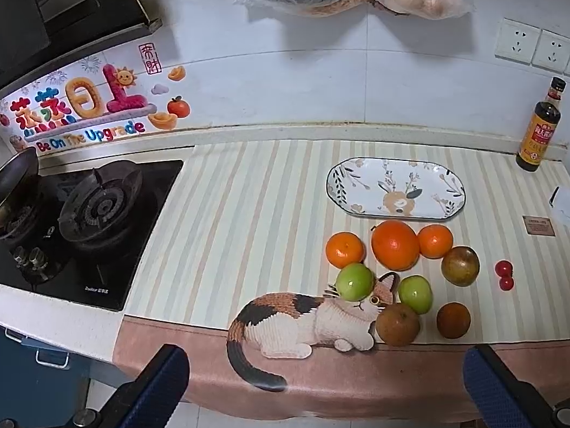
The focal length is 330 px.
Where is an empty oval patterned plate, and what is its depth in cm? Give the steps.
Position in the image: (396, 188)
Opposite edges: (324, 184), (466, 194)
Apparent span = sqrt((466 - 324)^2 + (194 - 184)^2) = 142 px
True span: about 28.7 cm
Distance = focal length * true span / apparent span = 330 * 28.7 / 142 = 66.7 cm
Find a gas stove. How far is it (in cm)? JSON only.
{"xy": [89, 227], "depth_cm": 62.3}
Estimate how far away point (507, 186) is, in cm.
66.6
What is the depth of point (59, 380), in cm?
95.3
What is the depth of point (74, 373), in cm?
107.3
